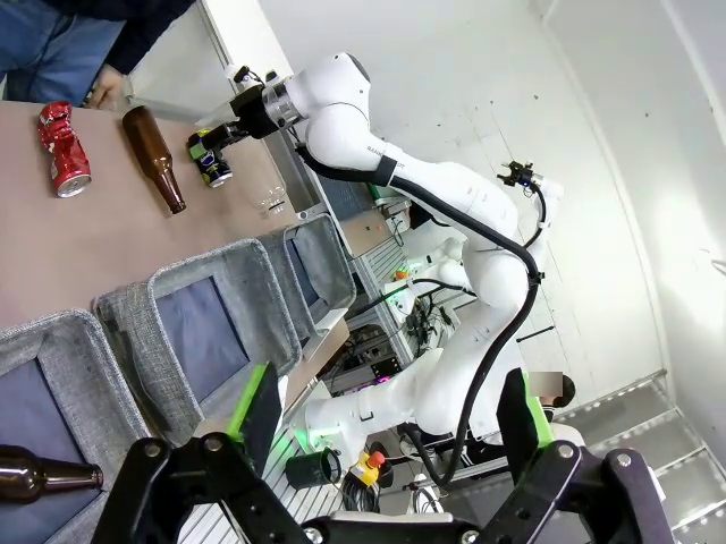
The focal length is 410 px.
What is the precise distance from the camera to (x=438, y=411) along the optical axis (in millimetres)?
781

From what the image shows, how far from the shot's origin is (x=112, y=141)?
0.581 m

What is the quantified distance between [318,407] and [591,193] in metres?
2.744

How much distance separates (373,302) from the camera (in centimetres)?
140.2

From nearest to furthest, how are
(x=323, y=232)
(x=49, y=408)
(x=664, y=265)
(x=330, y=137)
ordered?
1. (x=49, y=408)
2. (x=330, y=137)
3. (x=323, y=232)
4. (x=664, y=265)

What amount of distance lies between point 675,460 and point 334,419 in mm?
2430

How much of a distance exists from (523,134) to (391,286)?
81.09 inches

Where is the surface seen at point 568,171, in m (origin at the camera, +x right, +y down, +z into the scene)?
(1.607, -0.817, 2.721)

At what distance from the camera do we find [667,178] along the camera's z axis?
2004 mm

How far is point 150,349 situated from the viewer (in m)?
0.394

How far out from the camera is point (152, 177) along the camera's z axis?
24.23 inches

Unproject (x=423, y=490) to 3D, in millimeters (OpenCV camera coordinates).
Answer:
(195, 585, 1039)

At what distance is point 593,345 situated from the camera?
2800 millimetres

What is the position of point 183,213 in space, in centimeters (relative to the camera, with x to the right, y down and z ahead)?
(-31.5, -12.4, 71.1)

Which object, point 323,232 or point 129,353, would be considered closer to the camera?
point 129,353

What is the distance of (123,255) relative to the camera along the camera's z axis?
1.790ft

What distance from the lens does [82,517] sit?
0.291m

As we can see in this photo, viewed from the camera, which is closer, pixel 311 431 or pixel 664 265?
pixel 311 431

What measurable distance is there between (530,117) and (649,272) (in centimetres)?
147.7

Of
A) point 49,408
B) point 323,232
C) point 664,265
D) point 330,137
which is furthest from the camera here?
point 664,265

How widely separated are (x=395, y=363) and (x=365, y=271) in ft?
1.440

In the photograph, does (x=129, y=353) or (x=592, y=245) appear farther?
(x=592, y=245)

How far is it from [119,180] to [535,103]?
2.984 metres
